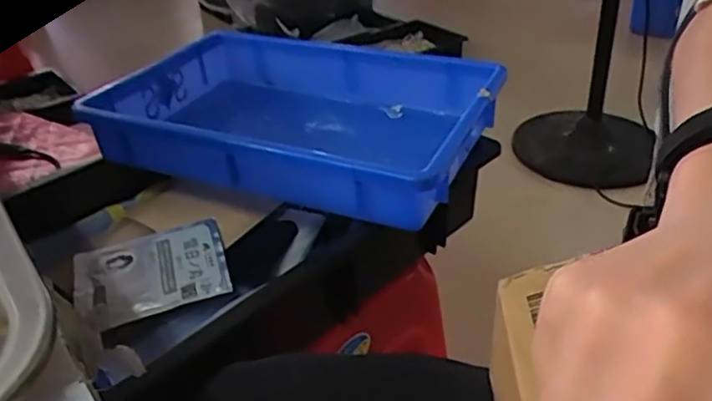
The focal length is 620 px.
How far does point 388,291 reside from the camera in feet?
1.97

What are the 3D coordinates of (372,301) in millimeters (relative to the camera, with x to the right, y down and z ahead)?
(15, 94, 581)

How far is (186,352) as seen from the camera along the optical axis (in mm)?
412

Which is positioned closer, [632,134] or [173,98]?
[173,98]

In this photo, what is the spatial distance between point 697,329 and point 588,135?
65.83 inches

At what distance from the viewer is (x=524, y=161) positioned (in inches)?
64.69

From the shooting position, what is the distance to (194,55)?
69.5 cm

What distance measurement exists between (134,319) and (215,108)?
0.29 m

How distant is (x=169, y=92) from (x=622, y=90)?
4.769 feet

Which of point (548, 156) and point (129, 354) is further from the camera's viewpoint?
point (548, 156)

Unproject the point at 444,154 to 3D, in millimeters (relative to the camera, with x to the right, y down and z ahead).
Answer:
(69, -36, 489)

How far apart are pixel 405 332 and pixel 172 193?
274 mm

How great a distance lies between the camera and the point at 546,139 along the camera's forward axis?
1.69 meters

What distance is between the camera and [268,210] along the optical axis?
0.60 meters

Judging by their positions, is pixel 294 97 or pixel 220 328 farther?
pixel 294 97

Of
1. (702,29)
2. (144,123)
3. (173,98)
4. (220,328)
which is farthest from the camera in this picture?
(173,98)

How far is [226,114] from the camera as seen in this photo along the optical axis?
725 mm

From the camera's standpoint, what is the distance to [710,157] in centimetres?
18.5

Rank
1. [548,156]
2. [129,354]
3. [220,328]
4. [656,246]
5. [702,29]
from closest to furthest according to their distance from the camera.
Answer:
[656,246]
[129,354]
[702,29]
[220,328]
[548,156]

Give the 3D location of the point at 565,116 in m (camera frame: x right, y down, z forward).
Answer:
(0.589, -0.236, 1.748)

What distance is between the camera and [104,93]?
0.62 meters

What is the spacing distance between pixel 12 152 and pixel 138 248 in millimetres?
416

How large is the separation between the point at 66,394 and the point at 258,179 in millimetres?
346
